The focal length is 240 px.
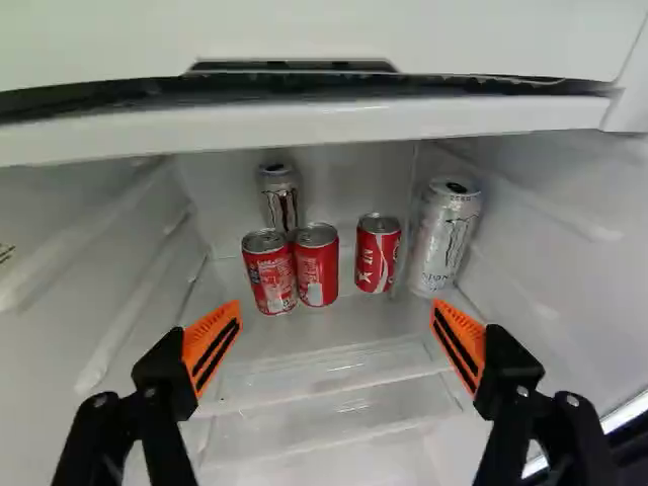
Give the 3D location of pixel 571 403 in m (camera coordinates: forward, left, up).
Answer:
(0.097, -0.098, -0.062)

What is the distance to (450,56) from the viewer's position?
0.327 ft

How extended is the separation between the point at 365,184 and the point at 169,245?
0.30 m

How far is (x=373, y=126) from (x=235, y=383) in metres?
0.47

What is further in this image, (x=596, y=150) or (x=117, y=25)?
(x=596, y=150)

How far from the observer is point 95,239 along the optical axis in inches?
7.75

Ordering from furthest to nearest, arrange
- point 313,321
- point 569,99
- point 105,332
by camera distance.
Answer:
point 313,321 > point 105,332 > point 569,99

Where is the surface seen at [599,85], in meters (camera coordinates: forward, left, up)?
(0.129, -0.150, 0.095)

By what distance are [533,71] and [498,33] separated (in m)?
0.03

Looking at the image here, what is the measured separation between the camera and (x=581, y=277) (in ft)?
0.64

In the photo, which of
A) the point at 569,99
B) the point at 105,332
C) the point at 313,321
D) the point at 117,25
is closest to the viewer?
the point at 117,25

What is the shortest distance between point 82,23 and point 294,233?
23.5 cm

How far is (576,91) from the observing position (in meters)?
0.13

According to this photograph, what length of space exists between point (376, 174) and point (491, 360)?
1.133ft

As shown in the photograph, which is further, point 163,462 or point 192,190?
point 192,190

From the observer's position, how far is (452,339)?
14.8 centimetres

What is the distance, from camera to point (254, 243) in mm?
273

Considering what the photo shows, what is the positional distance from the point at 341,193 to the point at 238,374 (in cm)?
36.8

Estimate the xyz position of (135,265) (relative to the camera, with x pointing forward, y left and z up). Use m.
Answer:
(0.242, 0.202, -0.013)

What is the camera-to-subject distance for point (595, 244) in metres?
0.18

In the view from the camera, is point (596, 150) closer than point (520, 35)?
No

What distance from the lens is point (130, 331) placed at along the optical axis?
0.22 metres

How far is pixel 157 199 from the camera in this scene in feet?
0.96
